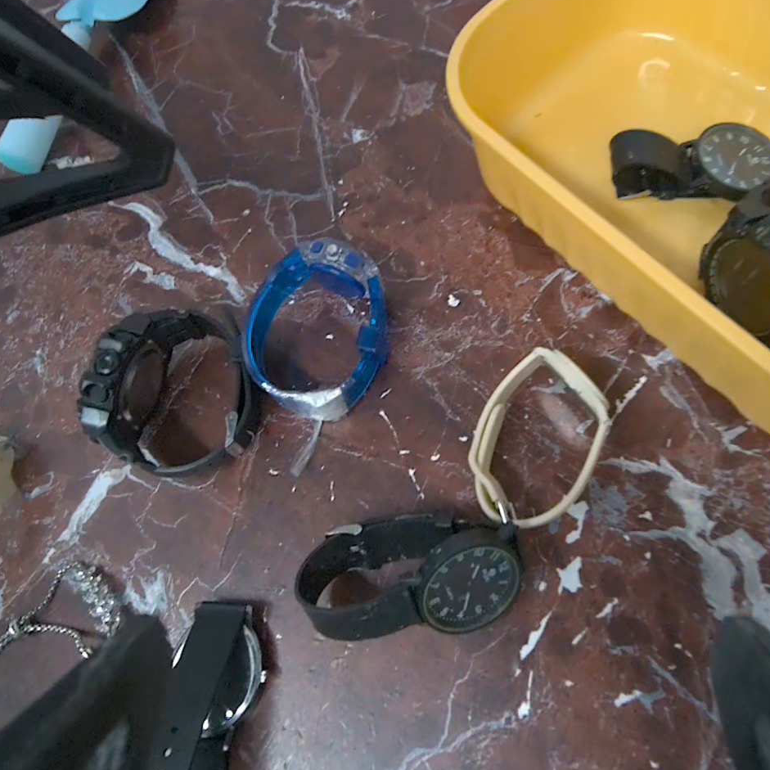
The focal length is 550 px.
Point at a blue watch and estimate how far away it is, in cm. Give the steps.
Position in the image: (331, 262)
Edge pixels: (260, 289), (380, 367)
Size in pixels = sqrt((380 - 260)**2 + (367 - 289)**2) = 143 px
Physical size ~ 7.0 cm
Depth = focal length * physical size / size in pixels = 550 * 7.0 / 143 = 26.9 cm
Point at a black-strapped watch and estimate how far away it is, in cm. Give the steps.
Position in the image: (462, 589)
Edge pixels: (295, 583), (521, 568)
Size in pixels = sqrt((521 - 295)**2 + (583 - 568)**2) = 226 px
Physical size ~ 8.8 cm
Depth = focal length * physical size / size in pixels = 550 * 8.8 / 226 = 21.4 cm
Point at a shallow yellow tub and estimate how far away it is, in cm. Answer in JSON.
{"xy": [686, 20], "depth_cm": 30.0}
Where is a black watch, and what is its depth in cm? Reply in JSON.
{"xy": [762, 262], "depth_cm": 20.9}
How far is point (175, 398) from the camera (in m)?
0.284
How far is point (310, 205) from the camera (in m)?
0.319
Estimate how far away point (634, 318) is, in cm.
25.7
